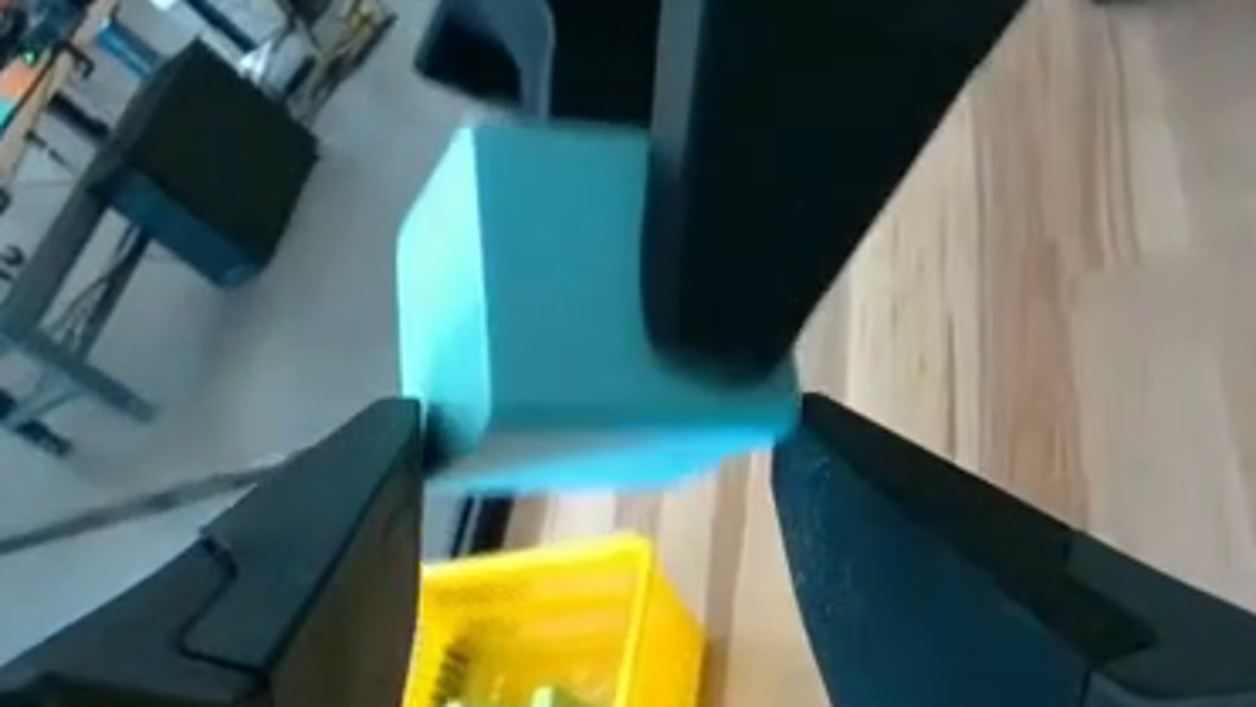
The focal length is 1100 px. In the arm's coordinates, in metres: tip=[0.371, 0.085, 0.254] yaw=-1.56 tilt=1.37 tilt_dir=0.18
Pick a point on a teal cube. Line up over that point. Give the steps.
Teal cube: at (567, 414)
Where the gripper would land: (613, 451)
Offset right in the image ~ 0.006 m, ignoring height (the point only appears left of the landing spot because of the viewpoint)
Offset up in the image ~ -0.010 m, ignoring height (the point only appears above the landing spot because of the viewpoint)
Image right, in the arm's axes = (cos(yaw), sin(yaw)) = (cos(-1.56), sin(-1.56)) = (0.011, -1.000)
Image up, in the arm's axes = (-sin(yaw), cos(yaw)) = (1.000, 0.011)
Move = offset right * image right + offset up * image up = 0.006 * (0.011, -1.000) + (-0.010) * (1.000, 0.011) = (-0.010, -0.006) m
Goal = tip + move = (0.371, 0.085) + (-0.010, -0.006) = (0.361, 0.079) m
Length of the move = sqrt((-0.010)**2 + (-0.006)**2) = 0.012 m
Lined up before moving (within 0.02 m)? 0.012 < 0.02, so yes
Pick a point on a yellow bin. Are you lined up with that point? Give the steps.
Yellow bin: at (553, 617)
Where the gripper would land: (613, 451)
Offset right in the image ~ -0.206 m
Offset up in the image ~ 0.219 m, ignoring height (the point only appears below the landing spot because of the viewpoint)
Image right, in the arm's axes = (cos(yaw), sin(yaw)) = (cos(-1.56), sin(-1.56)) = (0.011, -1.000)
Image up, in the arm's axes = (-sin(yaw), cos(yaw)) = (1.000, 0.011)
Move = offset right * image right + offset up * image up = -0.206 * (0.011, -1.000) + 0.219 * (1.000, 0.011) = (0.217, 0.208) m
Goal = tip + move = (0.371, 0.085) + (0.217, 0.208) = (0.588, 0.293) m
Length of the move = sqrt(0.217**2 + 0.208**2) = 0.301 m
Lined up (within 0.02 m)? 0.301 >= 0.02, so no
